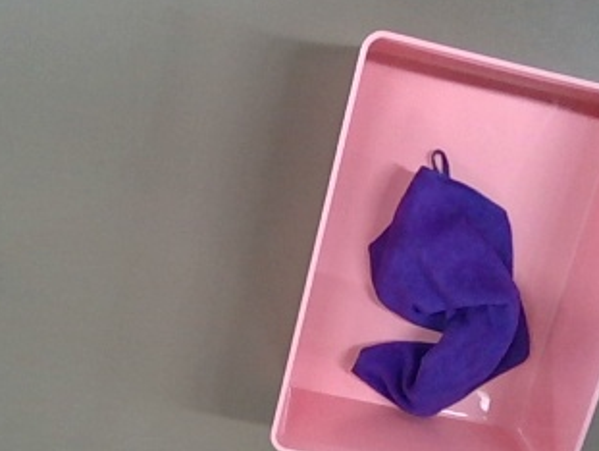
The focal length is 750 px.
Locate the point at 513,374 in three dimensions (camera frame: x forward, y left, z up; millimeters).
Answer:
(665, -192, -135)

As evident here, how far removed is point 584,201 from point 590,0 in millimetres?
162

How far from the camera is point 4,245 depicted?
630 mm

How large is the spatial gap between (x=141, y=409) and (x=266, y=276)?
16.9cm

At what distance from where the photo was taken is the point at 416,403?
2.094 ft

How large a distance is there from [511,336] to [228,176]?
270 millimetres

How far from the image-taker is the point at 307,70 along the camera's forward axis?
604 millimetres

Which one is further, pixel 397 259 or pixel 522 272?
pixel 522 272

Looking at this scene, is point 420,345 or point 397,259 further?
point 420,345

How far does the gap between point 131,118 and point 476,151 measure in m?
0.28

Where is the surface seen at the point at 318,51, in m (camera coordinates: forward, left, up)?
(0.600, -0.015, 0.139)

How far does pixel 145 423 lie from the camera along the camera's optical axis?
67.0cm

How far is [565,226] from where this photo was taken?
2.085ft

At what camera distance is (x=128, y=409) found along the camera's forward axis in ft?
2.19

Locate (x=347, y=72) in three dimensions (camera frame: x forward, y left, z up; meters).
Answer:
(0.604, -0.039, 0.123)

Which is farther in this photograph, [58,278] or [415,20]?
[58,278]

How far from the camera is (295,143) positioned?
61.6cm

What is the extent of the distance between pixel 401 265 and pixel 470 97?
0.15 meters

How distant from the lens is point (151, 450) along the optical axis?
676 mm

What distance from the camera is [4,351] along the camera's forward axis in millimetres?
652

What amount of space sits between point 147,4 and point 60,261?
0.735 ft
